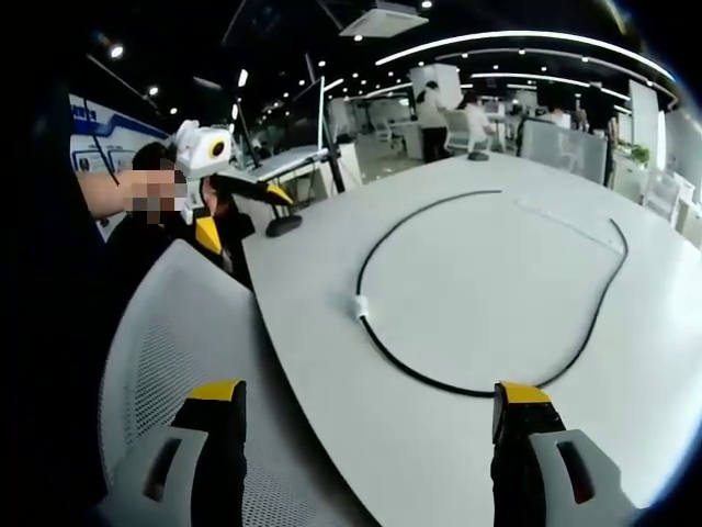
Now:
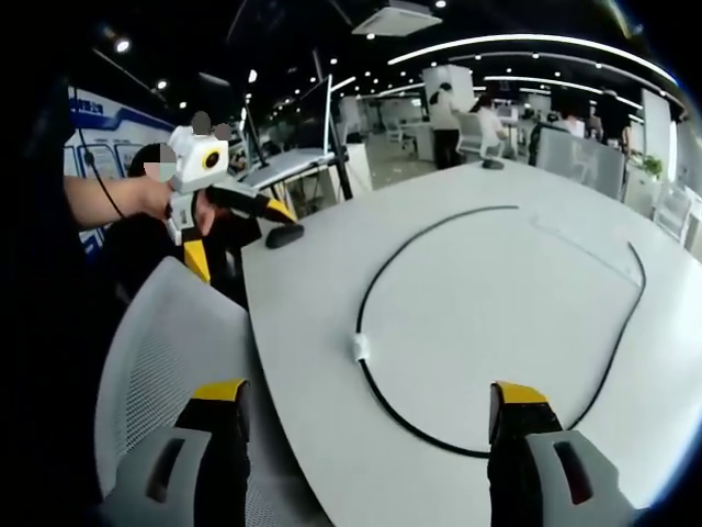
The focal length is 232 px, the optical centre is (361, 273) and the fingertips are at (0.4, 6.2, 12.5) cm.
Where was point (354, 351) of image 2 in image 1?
[355, 310]
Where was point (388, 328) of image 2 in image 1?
[386, 296]
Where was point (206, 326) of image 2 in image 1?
[214, 304]
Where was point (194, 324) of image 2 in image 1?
[203, 301]
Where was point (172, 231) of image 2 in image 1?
[184, 211]
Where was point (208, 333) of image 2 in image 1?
[216, 309]
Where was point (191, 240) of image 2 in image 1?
[203, 217]
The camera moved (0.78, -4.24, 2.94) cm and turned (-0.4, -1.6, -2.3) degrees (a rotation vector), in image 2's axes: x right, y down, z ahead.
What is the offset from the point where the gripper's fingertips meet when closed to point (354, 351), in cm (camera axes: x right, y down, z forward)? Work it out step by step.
Match in image 1: (355, 310)
Lens distortion: small
Corrected for the turn = (355, 310) rotated by (0.4, 1.6, 2.3) degrees = (360, 308)
Disparity in y = 308 - 351 = -43 px
Pixels from centre = 308 - 273 = 35 px
Depth = (focal length × move down - pixels from centre × move ahead) / disparity = (232 × (-4.24) - 35 × 2.94) / (-43) = (-983.68 - 102.9) / (-43) = -1086.58 / (-43) = 25.3 cm
Right of the camera ≈ -0.7 cm
Down from the camera ≈ 8.8 cm
From the fingertips = (right, down, depth) - fingertips = (-0.7, 8.8, 25.3) - (0.4, 6.2, 12.5) = (-1.1, 2.6, 12.8) cm
If I closed now, would that point be between the fingertips? no
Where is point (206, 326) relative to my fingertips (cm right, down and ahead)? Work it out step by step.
Match in image 1: (214, 304)
Lens distortion: too large to triangulate
Depth by eye ≈ 27.1 cm
Right of the camera ≈ -22.0 cm
Down from the camera ≈ 7.6 cm
From the fingertips = (right, down, depth) - fingertips = (-22.0, 7.6, 27.1) - (0.4, 6.2, 12.5) = (-22.4, 1.4, 14.6) cm
If I closed now, would that point be between the fingertips? no
